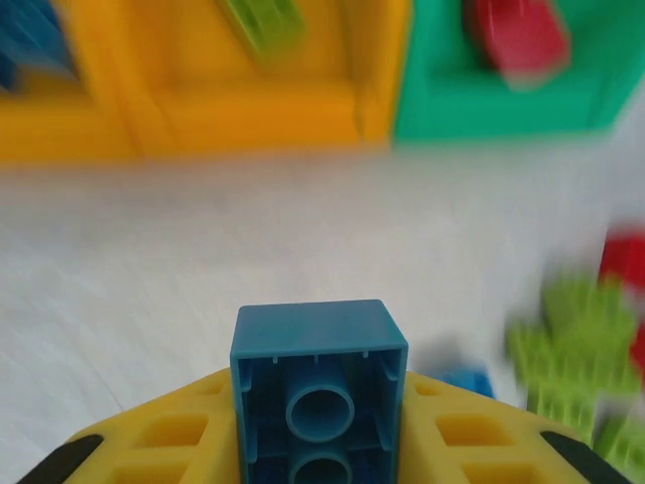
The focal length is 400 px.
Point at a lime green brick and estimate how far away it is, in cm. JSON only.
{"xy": [619, 446], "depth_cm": 21.0}
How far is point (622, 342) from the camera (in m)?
0.200
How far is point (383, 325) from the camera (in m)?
0.079
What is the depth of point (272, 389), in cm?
8.2
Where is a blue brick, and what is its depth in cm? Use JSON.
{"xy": [318, 367], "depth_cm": 7.7}
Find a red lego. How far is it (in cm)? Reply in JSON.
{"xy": [522, 34], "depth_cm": 20.5}
